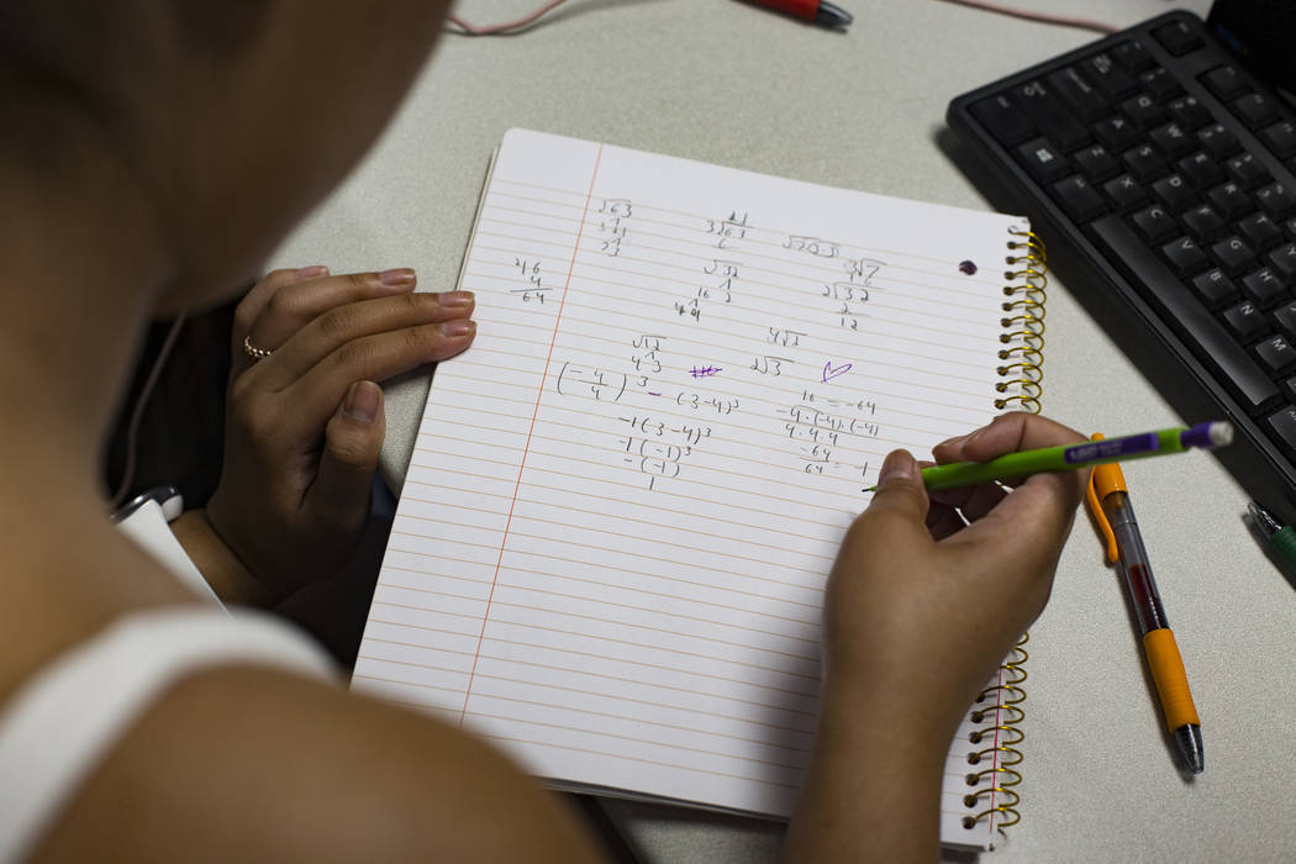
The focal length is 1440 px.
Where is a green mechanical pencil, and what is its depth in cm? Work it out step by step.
Position in the image: (1078, 454)
Edge pixels: (867, 489), (1229, 431)
Apparent span = √((1229 - 867)² + (489 - 431)²) = 367 px
Actual span ≈ 11.2 cm
Distance = focal length × actual span / apparent span = 1440 × 11.2 / 367 = 43.9 cm
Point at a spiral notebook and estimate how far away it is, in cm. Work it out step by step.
Position in the image: (684, 467)
Edge pixels: (523, 762), (834, 191)
Apparent span = √((834 - 523)² + (762 - 191)²) = 650 px
Actual span ≈ 22.6 cm
Distance = focal length × actual span / apparent span = 1440 × 22.6 / 650 = 50.1 cm
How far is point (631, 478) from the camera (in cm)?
49.4
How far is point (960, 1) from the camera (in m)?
0.645
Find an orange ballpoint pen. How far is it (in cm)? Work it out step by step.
Position in the image: (1146, 609)
Edge pixels: (1094, 436), (1200, 773)
Apparent span = √((1200 - 1094)² + (773 - 436)²) = 353 px
Actual span ≈ 12.1 cm
Distance = focal length × actual span / apparent span = 1440 × 12.1 / 353 = 49.4 cm
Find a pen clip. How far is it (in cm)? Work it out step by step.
Position in the image: (1100, 514)
Edge pixels: (1090, 436), (1111, 562)
Apparent span = √((1111 - 1090)² + (562 - 436)²) = 128 px
Actual span ≈ 4.6 cm
Distance = focal length × actual span / apparent span = 1440 × 4.6 / 128 = 51.7 cm
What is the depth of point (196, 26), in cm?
31.4
